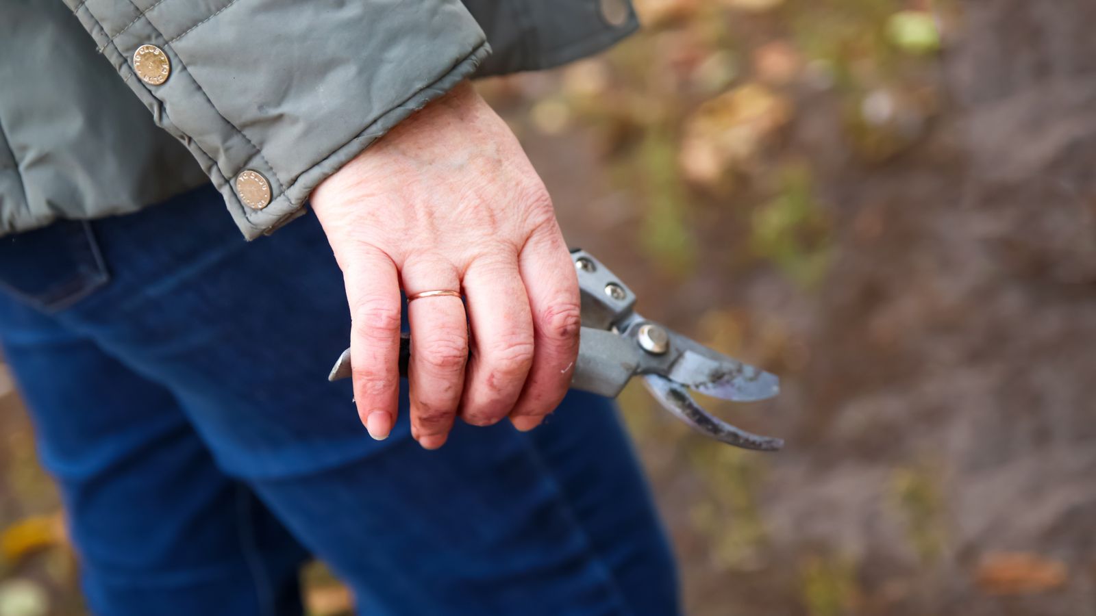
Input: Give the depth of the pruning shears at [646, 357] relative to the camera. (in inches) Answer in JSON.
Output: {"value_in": 24.6}
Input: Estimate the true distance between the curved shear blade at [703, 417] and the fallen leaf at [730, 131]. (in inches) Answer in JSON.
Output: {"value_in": 31.0}
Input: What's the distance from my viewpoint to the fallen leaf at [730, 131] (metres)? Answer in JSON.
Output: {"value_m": 1.378}
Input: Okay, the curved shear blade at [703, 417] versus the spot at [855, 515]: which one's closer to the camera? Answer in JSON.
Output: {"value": "curved shear blade at [703, 417]"}
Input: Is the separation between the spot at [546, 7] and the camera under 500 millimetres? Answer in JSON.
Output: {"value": false}
